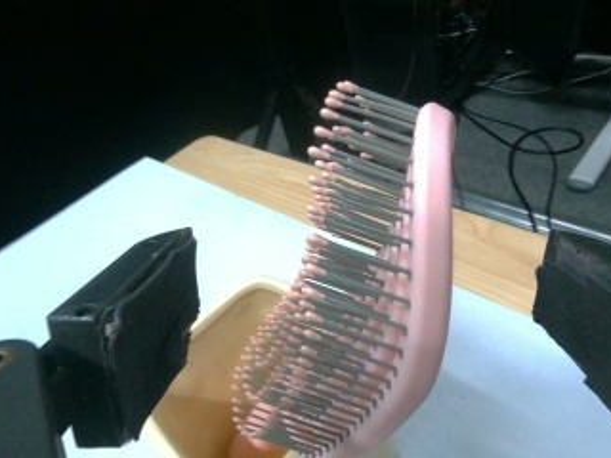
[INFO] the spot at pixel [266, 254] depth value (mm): 372
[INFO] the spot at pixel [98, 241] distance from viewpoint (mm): 451
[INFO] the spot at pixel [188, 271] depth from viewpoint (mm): 87
